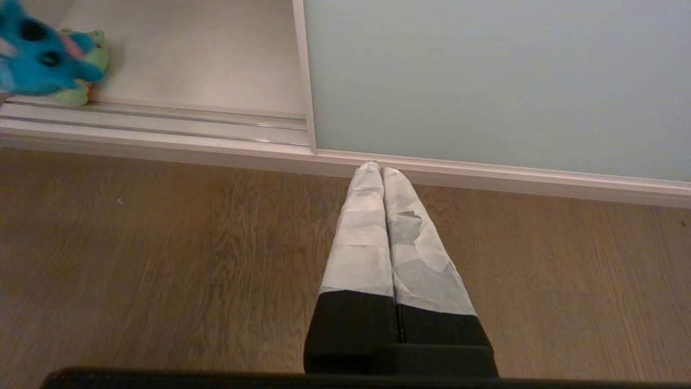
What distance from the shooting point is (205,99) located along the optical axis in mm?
771

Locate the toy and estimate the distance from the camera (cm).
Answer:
(38, 60), 46.5 cm

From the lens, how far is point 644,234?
753 millimetres

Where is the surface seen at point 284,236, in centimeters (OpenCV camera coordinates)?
(-13.2, 8.6, 72.3)

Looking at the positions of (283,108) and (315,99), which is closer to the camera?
(315,99)

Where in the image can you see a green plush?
(81, 94)

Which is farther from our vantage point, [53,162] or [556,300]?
[53,162]

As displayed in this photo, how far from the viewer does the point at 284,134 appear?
0.75 metres

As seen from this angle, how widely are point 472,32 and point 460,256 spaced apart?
432mm

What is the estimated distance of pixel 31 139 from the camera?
761 mm

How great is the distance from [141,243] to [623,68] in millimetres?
881

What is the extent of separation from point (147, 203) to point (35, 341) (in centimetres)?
30.4

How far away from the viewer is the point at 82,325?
0.63 metres

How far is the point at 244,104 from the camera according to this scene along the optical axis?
2.525ft

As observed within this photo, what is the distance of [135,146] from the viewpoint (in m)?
0.75

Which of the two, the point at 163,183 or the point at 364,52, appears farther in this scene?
the point at 163,183

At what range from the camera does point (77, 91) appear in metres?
0.69

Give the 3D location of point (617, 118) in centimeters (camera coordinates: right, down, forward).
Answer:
(44.1, -12.6, 56.3)

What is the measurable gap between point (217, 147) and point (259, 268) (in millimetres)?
268
